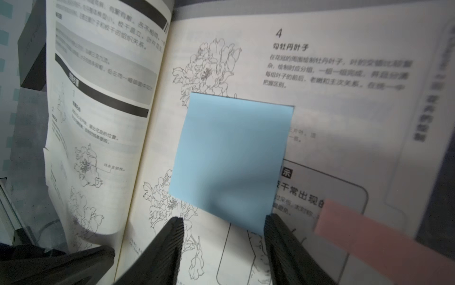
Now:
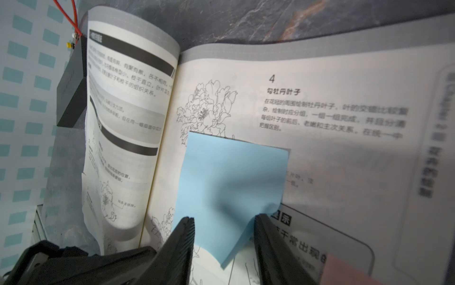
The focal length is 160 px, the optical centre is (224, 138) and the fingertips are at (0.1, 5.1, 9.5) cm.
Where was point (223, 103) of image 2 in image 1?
[226, 61]
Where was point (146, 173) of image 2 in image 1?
[137, 135]
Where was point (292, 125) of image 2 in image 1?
[298, 81]
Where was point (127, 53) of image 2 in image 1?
out of view
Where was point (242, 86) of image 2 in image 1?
[247, 42]
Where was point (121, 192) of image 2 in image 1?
[108, 155]
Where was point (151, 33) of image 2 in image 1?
out of view
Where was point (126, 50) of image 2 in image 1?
out of view
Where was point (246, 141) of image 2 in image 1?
[248, 99]
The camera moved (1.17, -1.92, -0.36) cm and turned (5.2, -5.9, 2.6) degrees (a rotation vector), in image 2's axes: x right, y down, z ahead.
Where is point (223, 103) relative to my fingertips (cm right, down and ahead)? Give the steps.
Same point in image 1: (226, 61)
Lens distortion: small
Corrected for the turn = (226, 61) rotated by (-5.2, 5.9, -2.6) degrees = (239, 77)
Disparity in y = 77 - 103 = -26 px
Pixels from centre = 77 - 138 = -61 px
Depth = (focal length × move down - pixels from centre × move ahead) / disparity = (160 × (-1.92) - (-61) × (-0.36)) / (-26) = (-307.2 - 21.96) / (-26) = -329.16 / (-26) = 12.7 cm
Right of the camera ≈ -0.1 cm
Down from the camera ≈ -2.6 cm
From the fingertips = (right, down, depth) - fingertips = (-0.1, -2.6, 12.7) - (0.1, 5.1, 9.5) = (-0.2, -7.7, 3.2) cm
Would the fingertips close on that exact spot? no
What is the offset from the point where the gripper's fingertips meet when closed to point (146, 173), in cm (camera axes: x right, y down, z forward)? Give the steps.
Same point in image 1: (137, 135)
Lens distortion: small, but non-square pixels can throw off triangulation
Depth ≈ 14.7 cm
Right of the camera ≈ -7.1 cm
Down from the camera ≈ 3.0 cm
From the fingertips = (right, down, depth) - fingertips = (-7.1, 3.0, 14.7) - (0.1, 5.1, 9.5) = (-7.2, -2.1, 5.2) cm
Would the fingertips close on that exact spot? no
